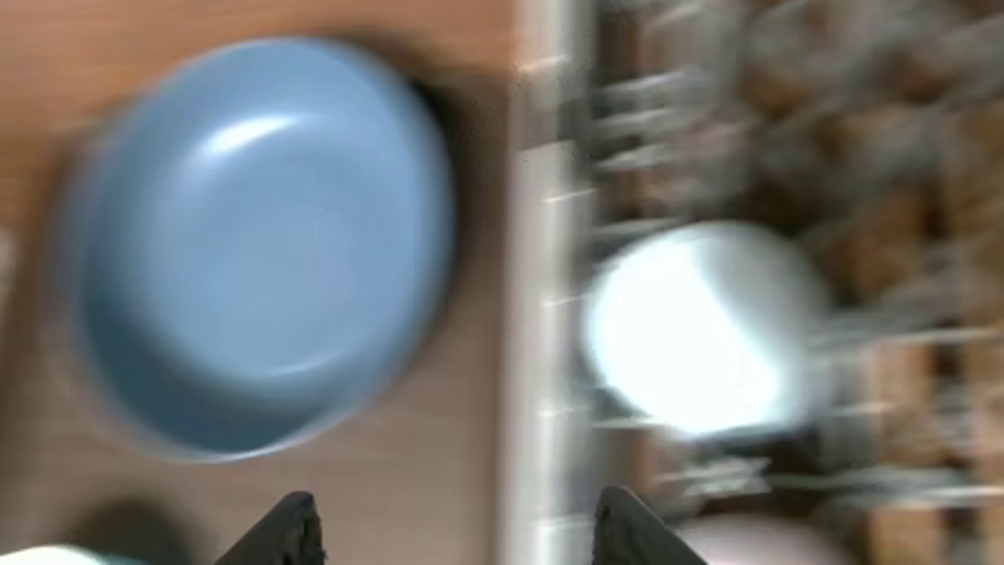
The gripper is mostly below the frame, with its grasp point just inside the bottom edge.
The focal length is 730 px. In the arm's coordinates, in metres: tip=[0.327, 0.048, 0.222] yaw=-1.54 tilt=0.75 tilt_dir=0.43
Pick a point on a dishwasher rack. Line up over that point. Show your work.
Dishwasher rack: pixel (845, 64)
Where the gripper would land: (632, 497)
Error right in the image ≈ 0.098 m
Error up in the image ≈ 0.174 m
Image right, in the arm's axes = (cos(yaw), sin(yaw)) = (cos(-1.54), sin(-1.54)) = (0.031, -1.000)
Image up, in the arm's axes = (-sin(yaw), cos(yaw)) = (1.000, 0.031)
Move = error right × image right + error up × image up = 0.098 × (0.031, -1.000) + 0.174 × (1.000, 0.031) = (0.177, -0.093) m
Target = tip + move = (0.327, 0.048) + (0.177, -0.093) = (0.504, -0.045) m
Length of the move = √(0.177² + (-0.093)²) = 0.200 m
Lined up before moving (within 0.02 m)? 0.200 ≥ 0.02, so no
